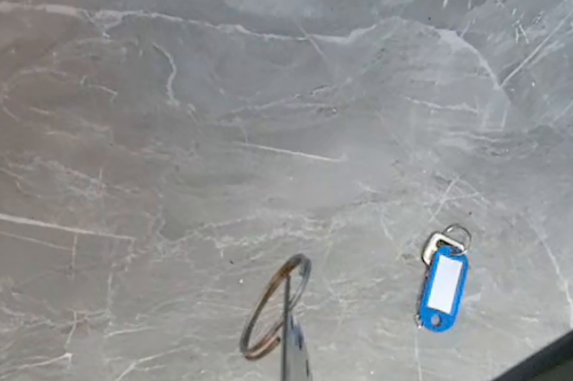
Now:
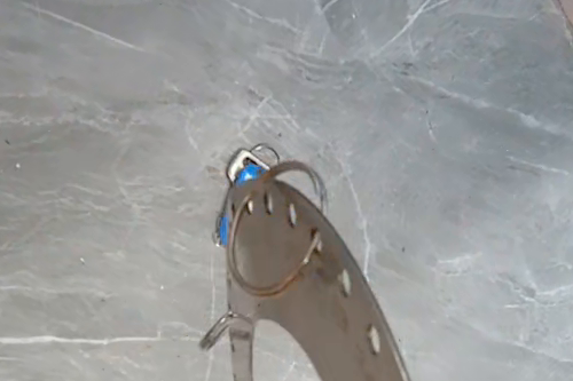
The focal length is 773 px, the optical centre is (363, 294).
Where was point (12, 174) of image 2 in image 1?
[237, 289]
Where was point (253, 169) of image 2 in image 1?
[447, 250]
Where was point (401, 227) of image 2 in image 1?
out of view
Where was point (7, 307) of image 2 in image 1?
out of view
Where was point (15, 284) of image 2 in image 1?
out of view
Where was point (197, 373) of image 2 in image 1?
out of view
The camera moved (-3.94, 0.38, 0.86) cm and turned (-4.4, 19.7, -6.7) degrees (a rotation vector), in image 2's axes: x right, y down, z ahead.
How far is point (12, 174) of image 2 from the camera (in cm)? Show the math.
In image 1: (237, 289)
Lens distortion: small, but non-square pixels can throw off triangulation
Depth ≈ 37.7 cm
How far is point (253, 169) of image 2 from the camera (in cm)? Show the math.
In image 1: (447, 250)
Lens distortion: small, but non-square pixels can throw off triangulation
Depth ≈ 43.0 cm
